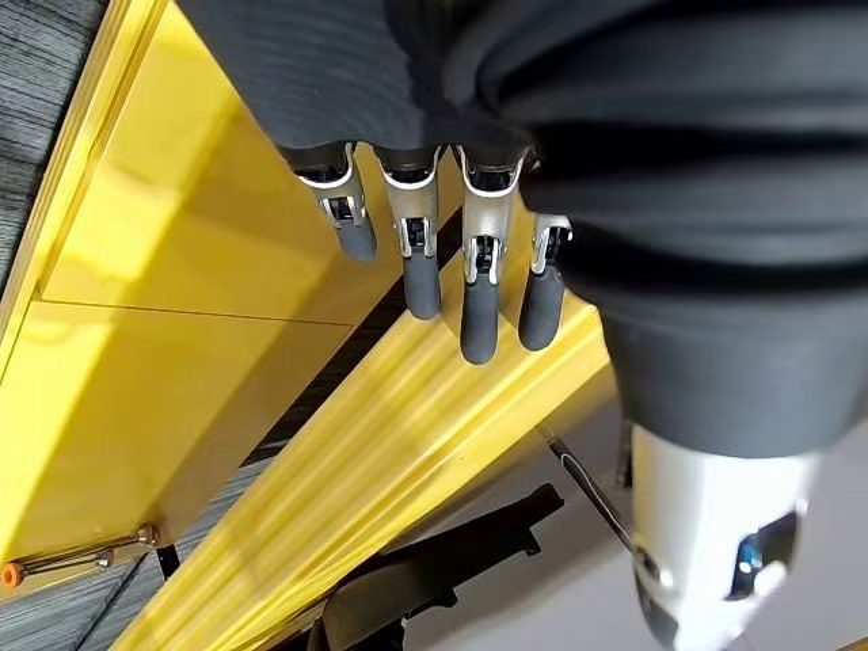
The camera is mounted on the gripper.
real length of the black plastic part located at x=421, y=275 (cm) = 2
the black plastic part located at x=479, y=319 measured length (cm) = 3
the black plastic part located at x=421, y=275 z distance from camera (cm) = 14
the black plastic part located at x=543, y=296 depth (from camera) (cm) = 12
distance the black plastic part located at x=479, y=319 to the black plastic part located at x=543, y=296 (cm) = 2
